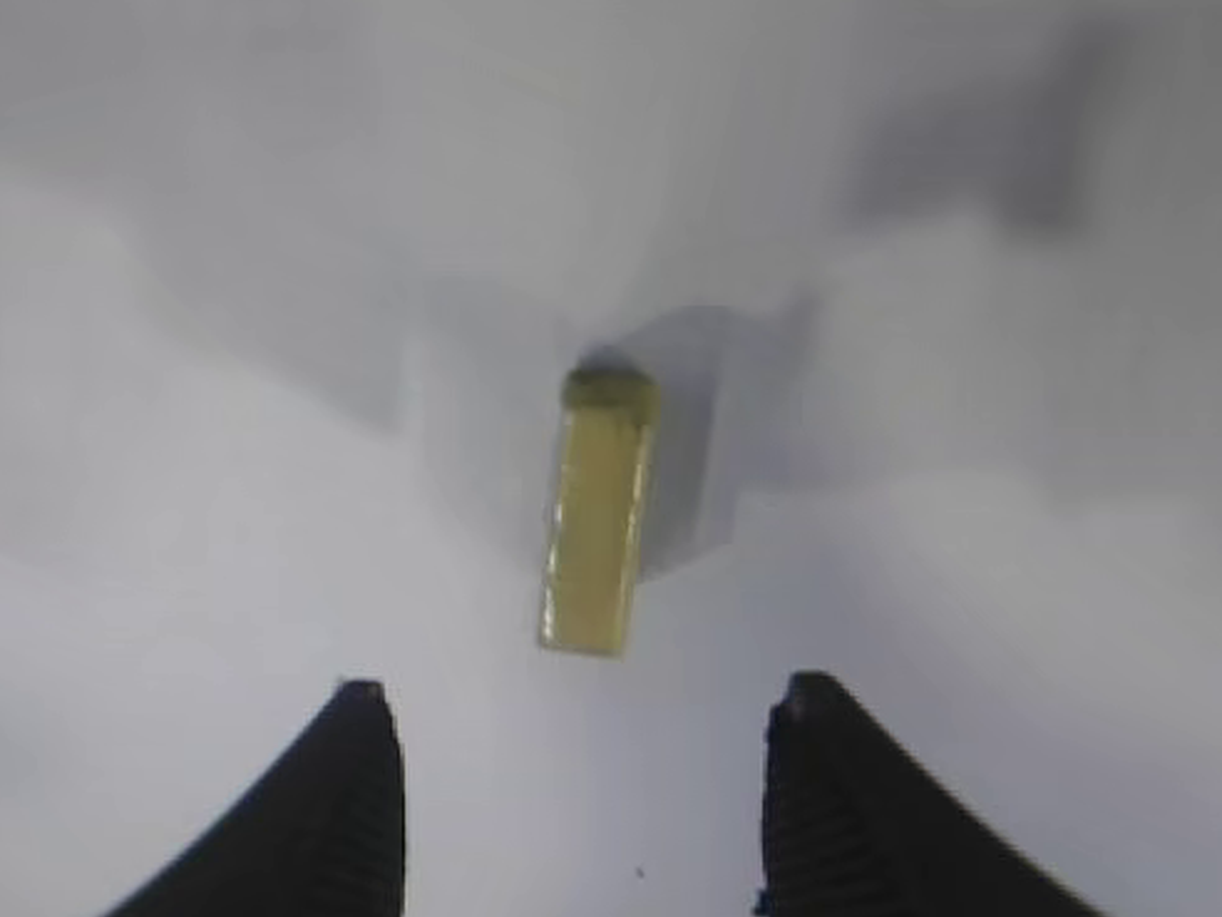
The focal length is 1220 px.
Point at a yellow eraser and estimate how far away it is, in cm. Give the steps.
Position in the image: (612, 406)
Endpoints: (586, 653), (613, 371)
Size in the image = √((613 - 586)² + (653 - 371)²) = 283 px
Actual size ≈ 3.6 cm
Distance from the camera = focal length × actual size / size in the image = 1220 × 3.6 / 283 = 15.5 cm
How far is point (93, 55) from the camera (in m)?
0.163
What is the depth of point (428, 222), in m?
0.164
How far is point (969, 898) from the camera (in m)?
0.079
